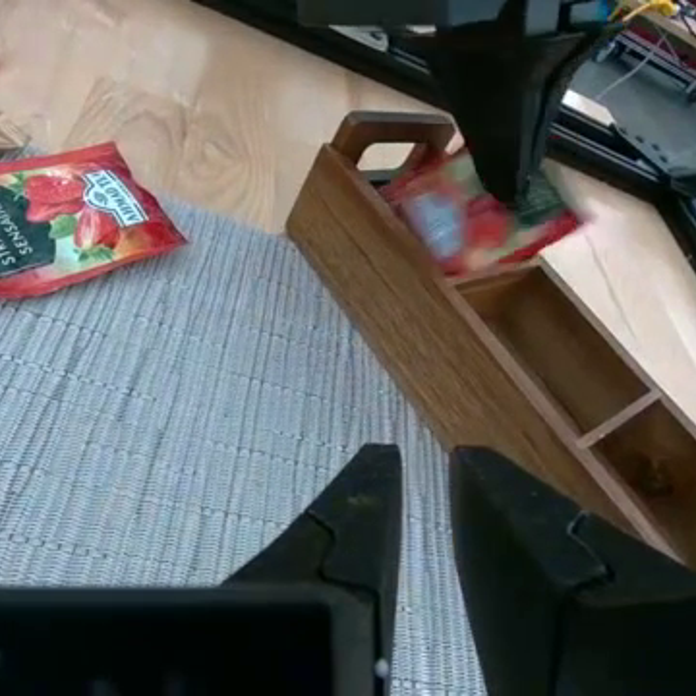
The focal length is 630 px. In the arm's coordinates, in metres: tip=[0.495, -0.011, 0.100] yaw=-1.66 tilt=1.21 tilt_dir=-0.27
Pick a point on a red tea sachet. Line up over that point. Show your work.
Red tea sachet: at (53, 219)
Spot straight below the gripper: (252, 652)
Error right in the picture ≈ -0.099 m
Error up in the picture ≈ 0.131 m
Picture right, in the arm's axes = (cos(yaw), sin(yaw)) = (cos(-1.66), sin(-1.66)) = (-0.089, -0.996)
Picture up, in the arm's axes = (-sin(yaw), cos(yaw)) = (0.996, -0.089)
Move = error right × picture right + error up × picture up = -0.099 × (-0.089, -0.996) + 0.131 × (0.996, -0.089) = (0.139, 0.087) m
Goal = tip + move = (0.495, -0.011) + (0.139, 0.087) = (0.634, 0.076) m
Length of the move = √(0.139² + 0.087²) = 0.164 m
Already lined up (within 0.02 m)? 0.164 ≥ 0.02, so no
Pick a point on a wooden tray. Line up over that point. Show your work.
Wooden tray: at (524, 385)
Spot straight below the gripper: (252, 652)
Error right in the picture ≈ 0.072 m
Error up in the picture ≈ 0.085 m
Picture right, in the arm's axes = (cos(yaw), sin(yaw)) = (cos(-1.66), sin(-1.66)) = (-0.089, -0.996)
Picture up, in the arm's axes = (-sin(yaw), cos(yaw)) = (0.996, -0.089)
Move = error right × picture right + error up × picture up = 0.072 × (-0.089, -0.996) + 0.085 × (0.996, -0.089) = (0.078, -0.079) m
Goal = tip + move = (0.495, -0.011) + (0.078, -0.079) = (0.573, -0.090) m
Length of the move = √(0.078² + (-0.079)²) = 0.111 m
Already lined up (within 0.02 m)? 0.111 ≥ 0.02, so no
